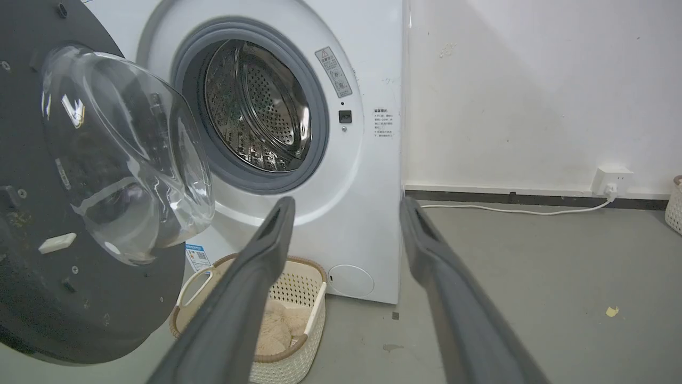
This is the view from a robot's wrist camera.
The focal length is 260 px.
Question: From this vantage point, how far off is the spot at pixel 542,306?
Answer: Roughly 612 millimeters

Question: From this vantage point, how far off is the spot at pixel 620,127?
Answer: Roughly 776 millimeters

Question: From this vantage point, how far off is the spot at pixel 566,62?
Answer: Roughly 739 millimeters

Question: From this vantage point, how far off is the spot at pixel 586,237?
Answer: Roughly 792 millimeters

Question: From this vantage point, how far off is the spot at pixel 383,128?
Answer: Roughly 428 millimeters

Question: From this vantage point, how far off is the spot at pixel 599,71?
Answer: Roughly 726 millimeters

